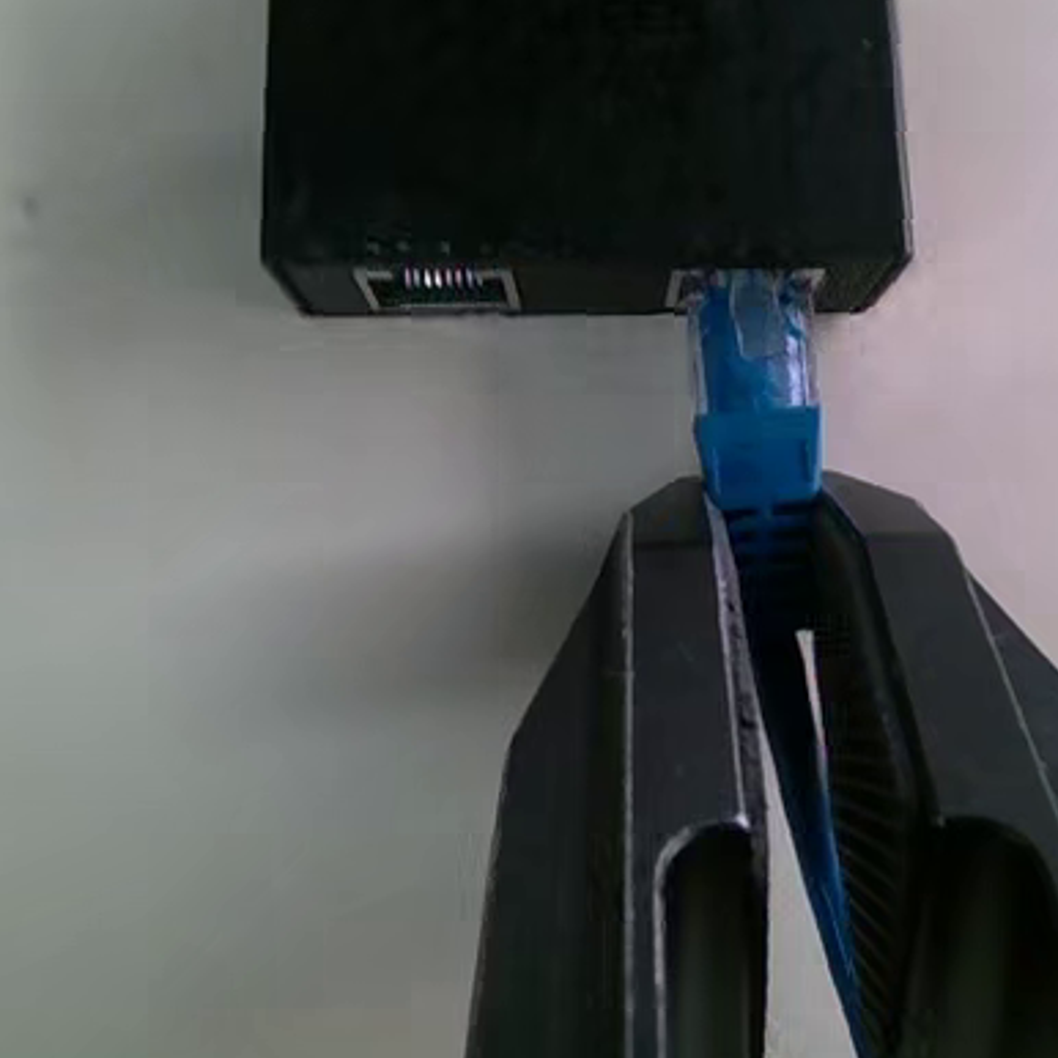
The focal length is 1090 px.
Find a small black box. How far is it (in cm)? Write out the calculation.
Position in the image: (579, 61)
Endpoints: (270, 47), (895, 60)
Span in pixels = √((895 - 270)² + (60 - 47)²) = 625 px
Physical span ≈ 5.5 cm
Distance = focal length × physical span / span in pixels = 1090 × 5.5 / 625 = 9.6 cm
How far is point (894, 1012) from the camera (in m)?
0.07
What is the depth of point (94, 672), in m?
0.10
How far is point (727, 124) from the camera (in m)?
0.10
